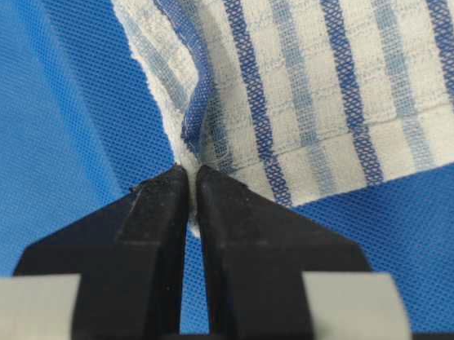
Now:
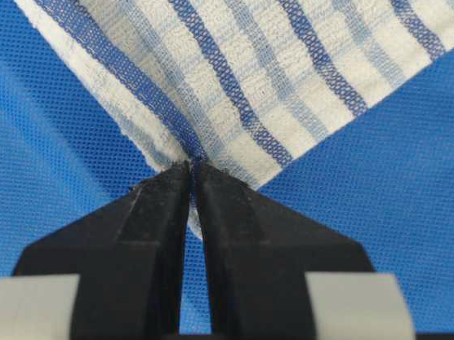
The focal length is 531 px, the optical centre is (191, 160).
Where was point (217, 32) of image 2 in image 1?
[219, 62]
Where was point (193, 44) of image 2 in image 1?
[194, 68]
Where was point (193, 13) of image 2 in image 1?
[202, 39]
